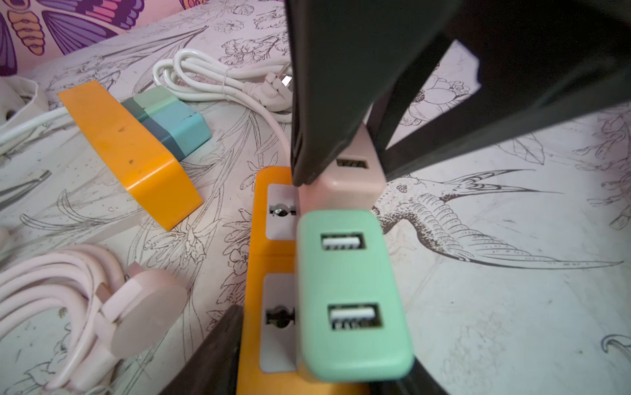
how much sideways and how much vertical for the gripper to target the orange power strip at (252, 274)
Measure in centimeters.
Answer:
2.1 centimeters to the left; 2.1 centimeters up
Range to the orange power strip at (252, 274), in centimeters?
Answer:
8.9 centimeters
